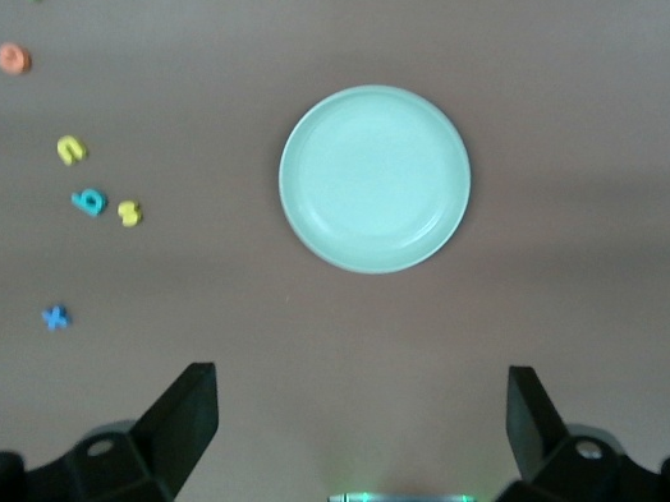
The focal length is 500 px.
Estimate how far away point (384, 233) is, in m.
0.550
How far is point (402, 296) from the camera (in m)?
0.575
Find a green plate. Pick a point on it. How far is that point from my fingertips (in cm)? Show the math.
Where the fingertips would meet: pixel (367, 377), depth ≈ 16.4 cm
Green plate: pixel (373, 180), depth ≈ 53.5 cm
Forward = object depth − fingertip depth = 53.5 − 16.4 = 37.1 cm
Right of the fingertips ≈ -1.7 cm
Down from the fingertips ≈ -7.8 cm
Total distance = √(forward² + right² + down²) = √(37.1² + (-1.7)² + (-7.8)²) = 37.9 cm
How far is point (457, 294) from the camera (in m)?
0.573
